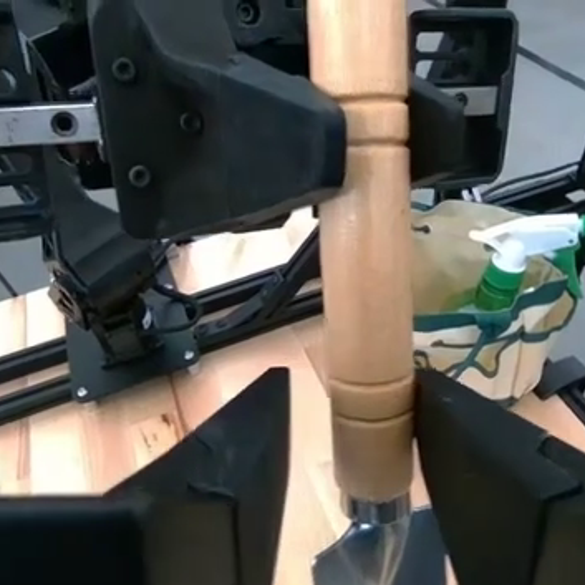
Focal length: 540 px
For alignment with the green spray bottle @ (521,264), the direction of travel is right.
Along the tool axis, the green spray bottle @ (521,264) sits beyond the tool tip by 12in.
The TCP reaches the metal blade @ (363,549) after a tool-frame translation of 0in to the right, 1in down and 0in back.
